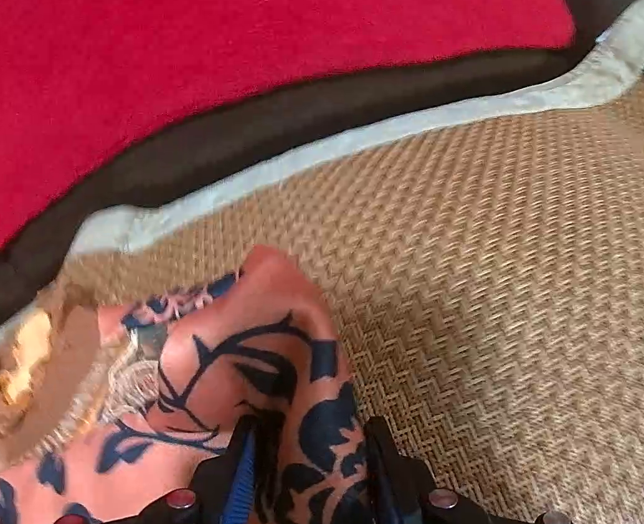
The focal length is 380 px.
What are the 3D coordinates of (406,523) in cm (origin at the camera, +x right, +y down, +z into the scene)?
(1.8, 5.1, 6.3)

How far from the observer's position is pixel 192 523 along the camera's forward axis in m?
0.06

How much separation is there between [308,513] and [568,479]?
96 mm

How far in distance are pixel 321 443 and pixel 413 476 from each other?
25mm

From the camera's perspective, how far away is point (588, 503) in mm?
92

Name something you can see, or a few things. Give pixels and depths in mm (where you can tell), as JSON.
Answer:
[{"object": "red cloth", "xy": [179, 29]}, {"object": "garment", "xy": [316, 484], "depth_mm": 85}]

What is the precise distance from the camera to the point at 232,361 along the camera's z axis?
4.48 inches

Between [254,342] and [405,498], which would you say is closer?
[405,498]

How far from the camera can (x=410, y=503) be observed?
0.07 meters

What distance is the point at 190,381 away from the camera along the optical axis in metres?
0.12

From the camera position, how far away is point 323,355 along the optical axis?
4.02 inches

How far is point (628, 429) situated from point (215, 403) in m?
0.16

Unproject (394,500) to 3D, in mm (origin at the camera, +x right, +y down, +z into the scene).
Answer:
(16, 50, 70)

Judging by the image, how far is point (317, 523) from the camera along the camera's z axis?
0.265 feet

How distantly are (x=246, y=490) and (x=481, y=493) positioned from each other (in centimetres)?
8.4

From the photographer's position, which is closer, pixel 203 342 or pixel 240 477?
pixel 240 477

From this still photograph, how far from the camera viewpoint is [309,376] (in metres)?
0.10
